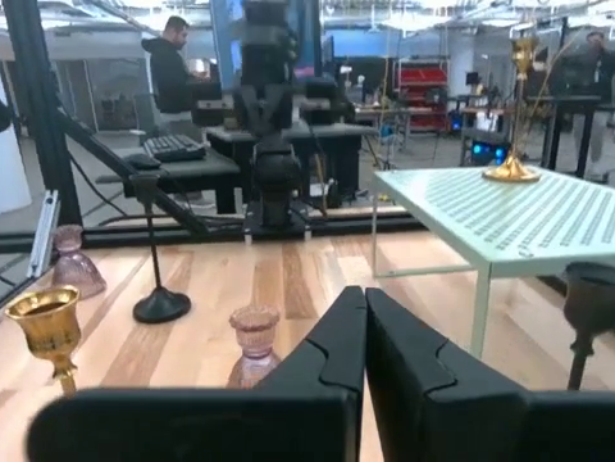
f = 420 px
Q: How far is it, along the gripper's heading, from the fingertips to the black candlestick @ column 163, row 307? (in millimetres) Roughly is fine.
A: 342 mm
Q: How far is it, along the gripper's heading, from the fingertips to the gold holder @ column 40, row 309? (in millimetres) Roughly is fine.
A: 94 mm
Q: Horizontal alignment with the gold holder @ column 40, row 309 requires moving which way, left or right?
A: left
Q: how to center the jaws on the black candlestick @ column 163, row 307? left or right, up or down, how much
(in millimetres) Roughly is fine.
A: left by 207 mm, down by 204 mm
